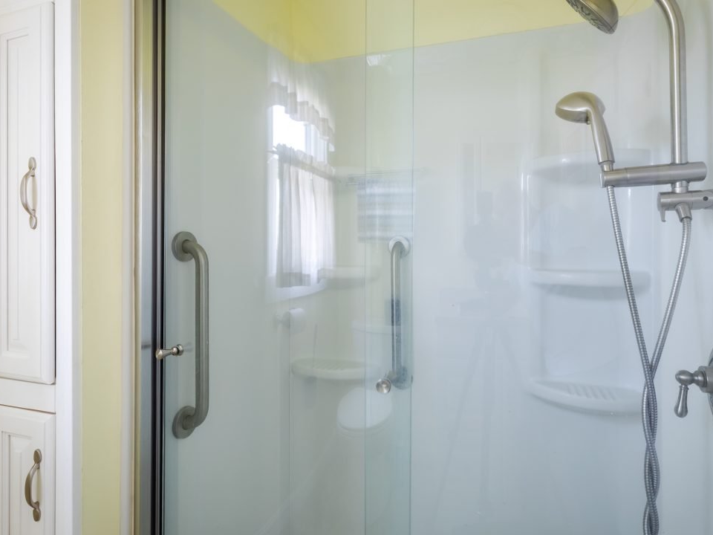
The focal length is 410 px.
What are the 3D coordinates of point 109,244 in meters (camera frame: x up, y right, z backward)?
(0.05, -0.53, -0.95)

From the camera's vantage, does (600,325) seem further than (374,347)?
No

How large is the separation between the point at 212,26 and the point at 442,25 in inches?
24.5

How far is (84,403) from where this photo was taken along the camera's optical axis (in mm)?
893

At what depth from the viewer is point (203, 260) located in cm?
107

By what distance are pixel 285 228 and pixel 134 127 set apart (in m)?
0.45

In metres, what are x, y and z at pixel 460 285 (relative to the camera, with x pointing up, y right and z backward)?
(-0.05, 0.28, -1.07)

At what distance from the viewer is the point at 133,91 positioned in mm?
973

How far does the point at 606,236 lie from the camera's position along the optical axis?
0.91 m

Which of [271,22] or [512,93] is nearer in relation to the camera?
[512,93]

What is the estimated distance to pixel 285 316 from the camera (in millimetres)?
1258

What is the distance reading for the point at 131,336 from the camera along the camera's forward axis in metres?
0.98

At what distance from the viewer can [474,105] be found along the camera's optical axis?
1072mm

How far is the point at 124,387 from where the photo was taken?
972mm

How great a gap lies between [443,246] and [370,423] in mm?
511

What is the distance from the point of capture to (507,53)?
3.39 feet

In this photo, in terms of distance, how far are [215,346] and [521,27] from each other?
1156 millimetres

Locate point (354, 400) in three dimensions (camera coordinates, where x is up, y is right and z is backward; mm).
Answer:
(-362, -1, -1121)

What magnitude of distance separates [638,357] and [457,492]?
59cm

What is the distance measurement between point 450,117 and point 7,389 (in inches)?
47.4
